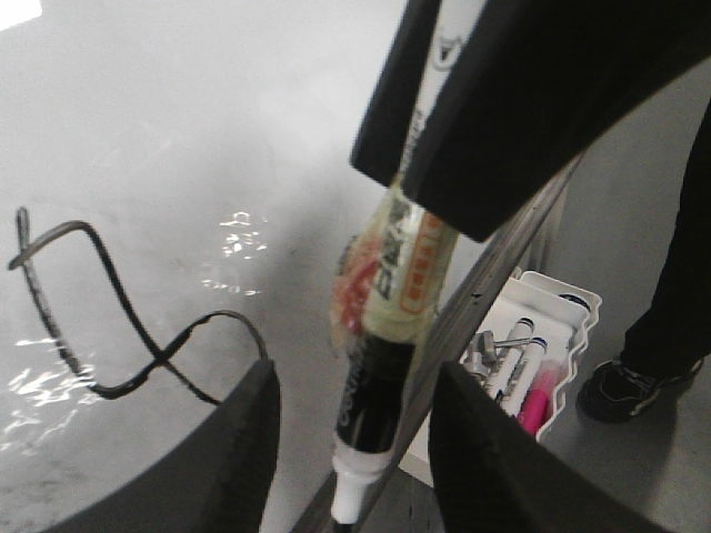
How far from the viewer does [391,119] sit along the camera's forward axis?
10.9 cm

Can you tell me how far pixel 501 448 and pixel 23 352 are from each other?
13.0cm

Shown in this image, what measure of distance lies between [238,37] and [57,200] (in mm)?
103

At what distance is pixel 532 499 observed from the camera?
69mm

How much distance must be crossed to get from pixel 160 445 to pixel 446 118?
5.20 inches

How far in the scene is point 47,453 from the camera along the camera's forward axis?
0.146 metres

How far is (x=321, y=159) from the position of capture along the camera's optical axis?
239mm

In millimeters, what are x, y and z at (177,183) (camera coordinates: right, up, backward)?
(-62, 21, -191)

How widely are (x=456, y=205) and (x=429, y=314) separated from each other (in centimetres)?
2.8

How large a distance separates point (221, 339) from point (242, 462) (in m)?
0.108

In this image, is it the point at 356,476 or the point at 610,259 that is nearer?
the point at 356,476

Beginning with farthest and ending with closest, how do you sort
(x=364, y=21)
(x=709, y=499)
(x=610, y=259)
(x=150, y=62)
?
(x=610, y=259), (x=709, y=499), (x=364, y=21), (x=150, y=62)

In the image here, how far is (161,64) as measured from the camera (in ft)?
0.653

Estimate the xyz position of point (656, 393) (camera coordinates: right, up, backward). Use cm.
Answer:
(68.7, -34.2, -126.7)

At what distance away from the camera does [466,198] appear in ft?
0.325

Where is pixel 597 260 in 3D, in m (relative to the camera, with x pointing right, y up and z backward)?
(0.675, -0.045, -1.545)

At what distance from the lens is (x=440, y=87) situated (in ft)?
0.310

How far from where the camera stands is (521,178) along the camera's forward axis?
9.9 cm

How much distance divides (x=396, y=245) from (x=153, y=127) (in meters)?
0.119

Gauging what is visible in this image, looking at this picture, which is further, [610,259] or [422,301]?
[610,259]

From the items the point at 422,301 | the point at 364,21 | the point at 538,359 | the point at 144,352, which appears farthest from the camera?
the point at 538,359

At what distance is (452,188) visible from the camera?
0.098 metres

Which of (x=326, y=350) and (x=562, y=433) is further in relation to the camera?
(x=562, y=433)
